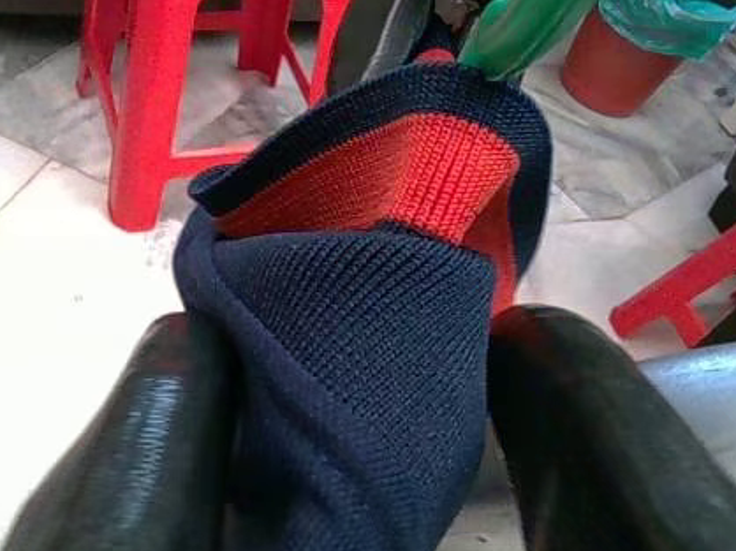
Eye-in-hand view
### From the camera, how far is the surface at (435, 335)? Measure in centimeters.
8.2

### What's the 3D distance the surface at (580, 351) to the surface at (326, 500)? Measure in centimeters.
3.5

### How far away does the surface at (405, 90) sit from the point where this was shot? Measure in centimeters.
8.7

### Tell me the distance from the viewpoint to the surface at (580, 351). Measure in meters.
0.086

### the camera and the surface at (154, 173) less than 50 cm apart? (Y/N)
N

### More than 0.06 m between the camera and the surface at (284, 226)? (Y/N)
Y

